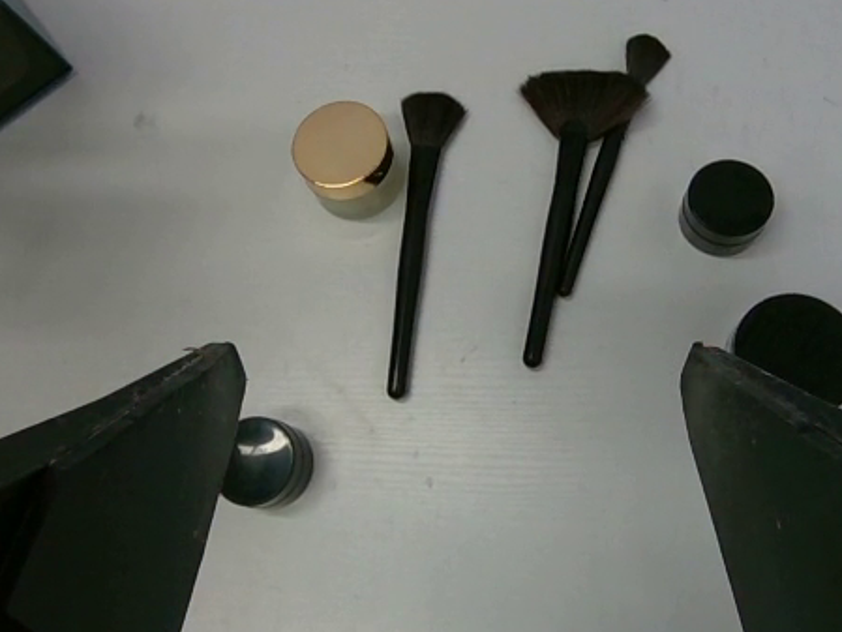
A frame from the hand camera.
Which way, right or left in the image, would the black cap at pixel <728, 205> be shoved if the gold-lidded jar were pushed straight into it? Answer: right
Which would survive longer if the image were gradually cropped from the left: the black cap at pixel <728, 205> or the gold-lidded jar? Answer: the black cap
